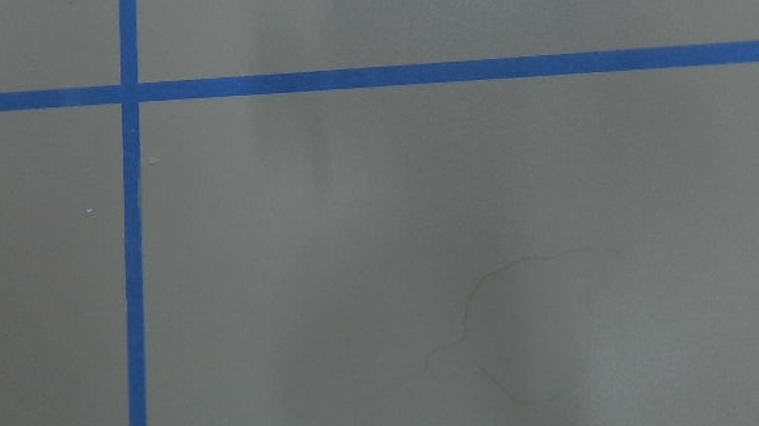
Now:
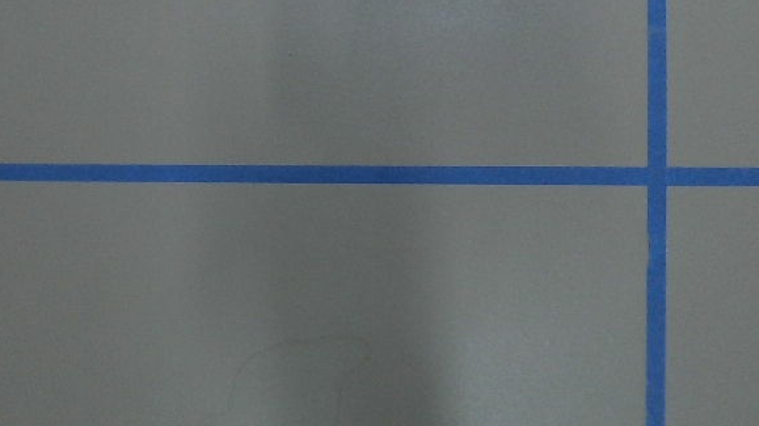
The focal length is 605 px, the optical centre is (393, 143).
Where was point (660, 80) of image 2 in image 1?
out of view
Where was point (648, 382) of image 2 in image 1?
out of view
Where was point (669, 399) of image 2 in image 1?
out of view
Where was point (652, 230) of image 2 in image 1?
out of view
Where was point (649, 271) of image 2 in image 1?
out of view
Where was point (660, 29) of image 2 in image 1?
out of view
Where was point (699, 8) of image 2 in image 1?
out of view
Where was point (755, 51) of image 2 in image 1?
out of view
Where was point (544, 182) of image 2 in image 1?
out of view
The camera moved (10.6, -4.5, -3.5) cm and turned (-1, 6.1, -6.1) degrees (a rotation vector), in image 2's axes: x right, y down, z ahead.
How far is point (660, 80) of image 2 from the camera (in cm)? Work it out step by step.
In image 1: out of view, so can't triangulate
Estimated depth ≈ 33.3 cm
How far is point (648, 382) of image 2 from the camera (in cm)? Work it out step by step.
In image 1: out of view, so can't triangulate
Estimated depth ≈ 33.2 cm
